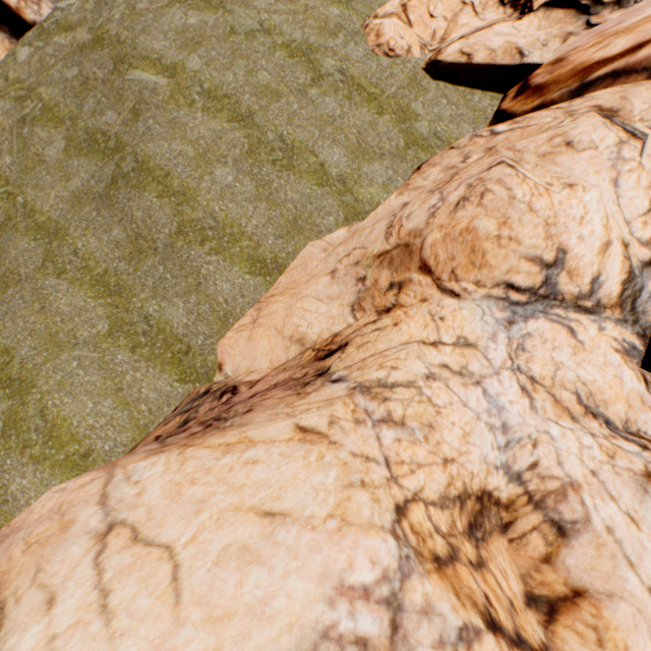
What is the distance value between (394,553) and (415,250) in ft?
15.5

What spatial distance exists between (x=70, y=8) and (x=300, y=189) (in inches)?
566

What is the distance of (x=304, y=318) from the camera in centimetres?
700

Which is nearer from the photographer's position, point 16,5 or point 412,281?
point 412,281

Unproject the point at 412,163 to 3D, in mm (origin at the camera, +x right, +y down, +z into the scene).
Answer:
(2449, -4568, 9164)

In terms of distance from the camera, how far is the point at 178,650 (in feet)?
5.59

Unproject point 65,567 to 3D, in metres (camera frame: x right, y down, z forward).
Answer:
(-1.75, 1.63, 2.19)

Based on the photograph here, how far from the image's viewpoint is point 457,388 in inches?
168

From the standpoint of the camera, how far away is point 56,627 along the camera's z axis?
186cm

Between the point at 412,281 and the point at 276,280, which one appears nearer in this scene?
the point at 412,281

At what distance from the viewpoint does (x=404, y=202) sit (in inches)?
293

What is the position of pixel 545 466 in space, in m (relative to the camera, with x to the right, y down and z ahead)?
(2.43, 1.55, 3.59)

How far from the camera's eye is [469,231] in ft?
17.0

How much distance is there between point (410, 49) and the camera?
1014cm

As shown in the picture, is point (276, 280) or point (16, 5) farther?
point (16, 5)

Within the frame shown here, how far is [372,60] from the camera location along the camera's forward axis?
33.1ft

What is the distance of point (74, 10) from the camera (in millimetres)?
13266

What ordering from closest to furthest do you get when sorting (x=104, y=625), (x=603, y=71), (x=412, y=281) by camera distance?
(x=104, y=625) → (x=412, y=281) → (x=603, y=71)

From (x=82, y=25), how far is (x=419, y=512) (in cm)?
1934

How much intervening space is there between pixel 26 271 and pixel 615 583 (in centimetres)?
1344

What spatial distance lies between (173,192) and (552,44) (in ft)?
38.2

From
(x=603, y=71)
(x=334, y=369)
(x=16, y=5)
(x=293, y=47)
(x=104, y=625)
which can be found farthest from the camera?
(x=16, y=5)

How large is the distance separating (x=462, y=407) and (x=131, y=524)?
3.57 meters
